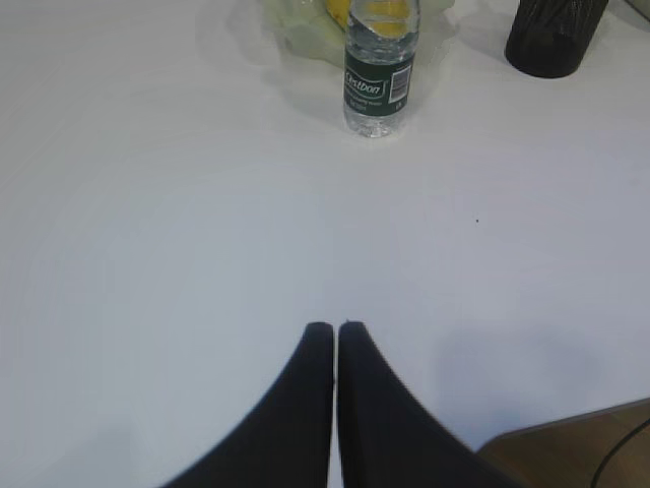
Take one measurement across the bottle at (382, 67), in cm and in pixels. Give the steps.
Physical size ≈ 5.7 cm
Edge pixels: (345, 65), (412, 70)
Size in pixels = sqrt((412 - 345)^2 + (70 - 65)^2) = 67 px
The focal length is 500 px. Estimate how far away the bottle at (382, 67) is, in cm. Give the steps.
Distance = focal length * physical size / size in pixels = 500 * 5.7 / 67 = 42.5 cm
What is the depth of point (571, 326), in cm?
36.1
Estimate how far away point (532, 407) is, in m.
0.327
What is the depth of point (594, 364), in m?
0.344
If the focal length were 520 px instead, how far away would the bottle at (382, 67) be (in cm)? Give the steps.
Distance = focal length * physical size / size in pixels = 520 * 5.7 / 67 = 44.2 cm
